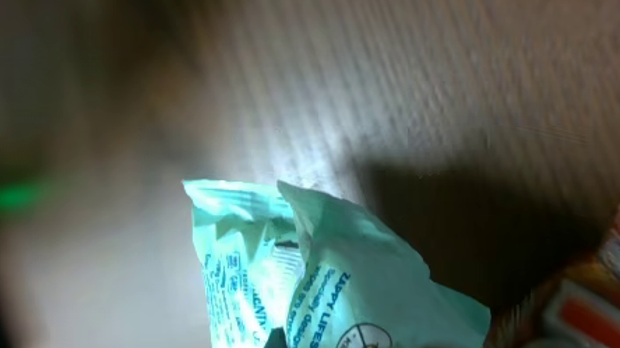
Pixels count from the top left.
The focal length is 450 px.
Looking through the camera, the surface at column 542, row 264 is about 5.1 in away.
As far as I can tell, the surface at column 134, row 70 is 7.7 in from the camera.
The estimated depth of the surface at column 10, row 255 from the camera is 10.0 in.
The camera is separated from the surface at column 298, row 126 by 6.4 in.
Measured in 3D, the distance from the surface at column 298, row 126 to the surface at column 48, row 45 is 5.5 in.
